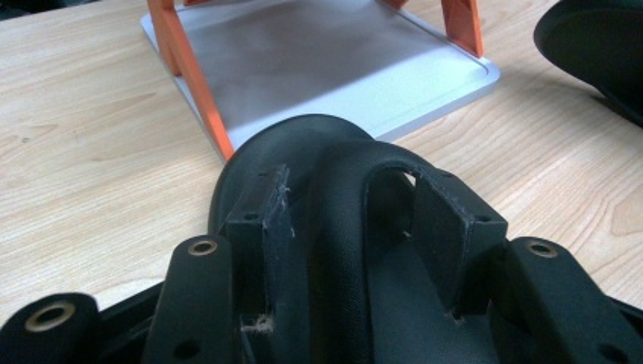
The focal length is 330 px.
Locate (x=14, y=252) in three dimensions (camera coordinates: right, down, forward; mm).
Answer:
(-170, 39, 181)

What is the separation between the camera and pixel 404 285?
160 millimetres

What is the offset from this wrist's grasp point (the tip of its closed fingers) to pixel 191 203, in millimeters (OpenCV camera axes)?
(-90, 6, 90)

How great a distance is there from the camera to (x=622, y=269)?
184 mm

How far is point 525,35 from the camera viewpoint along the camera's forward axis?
34.7cm

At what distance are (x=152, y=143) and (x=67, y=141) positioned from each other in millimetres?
61

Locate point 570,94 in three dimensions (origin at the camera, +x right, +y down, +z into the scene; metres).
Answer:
(0.217, -0.076, 0.284)

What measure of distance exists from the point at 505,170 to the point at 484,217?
177mm

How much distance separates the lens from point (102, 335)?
6.0cm

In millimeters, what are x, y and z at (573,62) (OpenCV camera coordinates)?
(197, -94, 255)

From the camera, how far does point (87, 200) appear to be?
0.665ft

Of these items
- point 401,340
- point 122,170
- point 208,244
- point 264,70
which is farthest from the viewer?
point 264,70

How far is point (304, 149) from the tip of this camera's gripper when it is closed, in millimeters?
89

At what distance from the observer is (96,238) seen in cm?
18.7

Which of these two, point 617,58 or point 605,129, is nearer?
point 617,58

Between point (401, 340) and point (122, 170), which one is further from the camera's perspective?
point (122, 170)

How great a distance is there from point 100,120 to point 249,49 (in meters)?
0.14

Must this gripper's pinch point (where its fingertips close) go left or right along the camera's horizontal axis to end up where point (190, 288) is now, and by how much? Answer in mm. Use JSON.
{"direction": "left", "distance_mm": 33}

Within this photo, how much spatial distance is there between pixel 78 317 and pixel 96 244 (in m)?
0.16

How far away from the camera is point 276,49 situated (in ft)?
0.98

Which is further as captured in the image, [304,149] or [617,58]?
[617,58]

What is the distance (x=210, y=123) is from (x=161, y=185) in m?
0.05

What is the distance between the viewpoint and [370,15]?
341 millimetres

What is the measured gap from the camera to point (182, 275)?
62 mm

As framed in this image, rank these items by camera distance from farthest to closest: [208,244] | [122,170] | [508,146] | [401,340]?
[508,146] > [122,170] > [401,340] > [208,244]

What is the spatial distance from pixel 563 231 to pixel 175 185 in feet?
0.80

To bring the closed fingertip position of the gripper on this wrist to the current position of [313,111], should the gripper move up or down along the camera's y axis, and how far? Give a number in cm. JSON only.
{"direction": "up", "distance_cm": 6.1}
